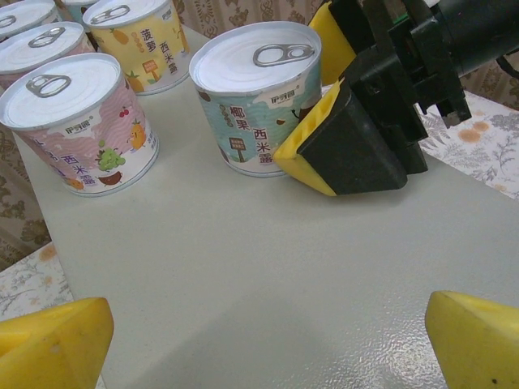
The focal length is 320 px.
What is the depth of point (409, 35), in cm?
13.2
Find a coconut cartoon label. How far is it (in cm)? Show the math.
Pixel: (100, 150)
Edge pixels: (52, 168), (146, 120)
Apparent size = √((146 - 52)² + (168 - 120)²) = 106 px
Actual size ≈ 6.4 cm
Depth = focal length × actual size / apparent size = 320 × 6.4 / 106 = 19.3 cm
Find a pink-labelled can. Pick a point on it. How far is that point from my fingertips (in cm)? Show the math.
Where the fingertips would meet: at (268, 310), depth ≈ 9.4 cm
Pink-labelled can: at (75, 109), depth ≈ 17.2 cm
Forward = object depth - fingertip depth = 17.2 - 9.4 = 7.8 cm
Right of the fingertips ≈ -10.5 cm
Down from the fingertips ≈ -8.1 cm
Distance = √(forward² + right² + down²) = √(7.8² + (-10.5)² + (-8.1)²) = 15.4 cm
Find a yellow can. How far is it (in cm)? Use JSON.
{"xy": [139, 32], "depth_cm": 24.4}
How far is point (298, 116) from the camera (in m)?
0.172
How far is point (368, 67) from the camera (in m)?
0.126
